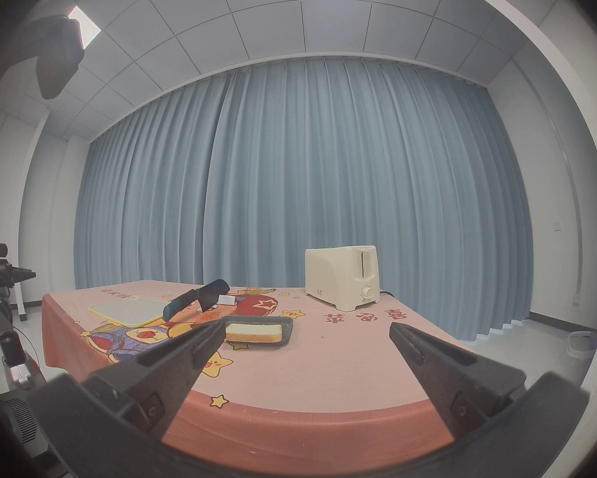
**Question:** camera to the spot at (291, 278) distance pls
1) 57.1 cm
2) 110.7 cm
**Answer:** 2)

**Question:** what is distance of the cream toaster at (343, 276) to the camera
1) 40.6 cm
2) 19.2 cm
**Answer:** 1)

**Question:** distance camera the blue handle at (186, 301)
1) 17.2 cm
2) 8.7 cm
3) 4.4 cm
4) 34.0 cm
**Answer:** 4)

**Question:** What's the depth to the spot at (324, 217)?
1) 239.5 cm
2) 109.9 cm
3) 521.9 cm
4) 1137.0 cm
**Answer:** 2)

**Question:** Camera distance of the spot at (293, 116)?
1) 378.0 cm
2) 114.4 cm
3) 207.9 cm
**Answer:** 2)

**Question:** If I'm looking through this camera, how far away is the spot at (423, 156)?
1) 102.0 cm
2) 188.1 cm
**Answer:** 1)

